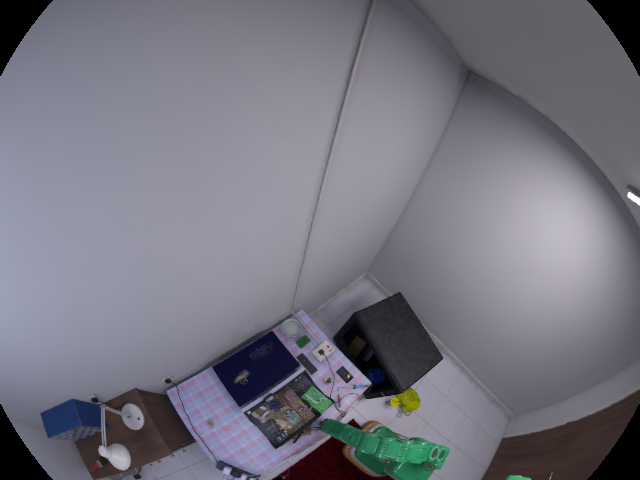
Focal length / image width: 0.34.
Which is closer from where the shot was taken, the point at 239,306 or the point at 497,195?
the point at 239,306

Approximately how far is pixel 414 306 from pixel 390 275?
474 millimetres

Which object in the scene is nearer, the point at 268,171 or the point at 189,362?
the point at 268,171

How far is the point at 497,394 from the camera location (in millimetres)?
1580

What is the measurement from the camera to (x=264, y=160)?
21.67 inches

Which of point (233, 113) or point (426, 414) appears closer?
point (233, 113)

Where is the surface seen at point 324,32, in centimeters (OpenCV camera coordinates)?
(1.1, -51.0, 35.8)

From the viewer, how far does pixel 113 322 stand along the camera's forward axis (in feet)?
1.477

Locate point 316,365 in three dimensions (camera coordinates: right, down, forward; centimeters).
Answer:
(-2.5, 89.0, 135.9)

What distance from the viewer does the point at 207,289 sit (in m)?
0.734

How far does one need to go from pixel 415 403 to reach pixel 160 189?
249.7 cm

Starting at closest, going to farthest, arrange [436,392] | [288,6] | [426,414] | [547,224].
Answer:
[288,6]
[547,224]
[426,414]
[436,392]

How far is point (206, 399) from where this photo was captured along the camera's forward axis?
1.008 metres

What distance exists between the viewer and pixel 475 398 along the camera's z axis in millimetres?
1680

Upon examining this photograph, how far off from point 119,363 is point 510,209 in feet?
8.294

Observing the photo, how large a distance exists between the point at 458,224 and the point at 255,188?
5.474 ft

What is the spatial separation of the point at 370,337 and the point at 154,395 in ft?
5.424

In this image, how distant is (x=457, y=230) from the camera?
1.594 m

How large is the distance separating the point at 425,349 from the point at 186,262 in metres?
1.739

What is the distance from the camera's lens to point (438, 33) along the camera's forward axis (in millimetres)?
544

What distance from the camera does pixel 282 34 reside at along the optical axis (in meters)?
0.312

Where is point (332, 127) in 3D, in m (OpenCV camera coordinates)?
(0.040, -0.362, 0.632)

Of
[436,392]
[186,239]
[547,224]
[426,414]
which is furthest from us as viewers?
[436,392]
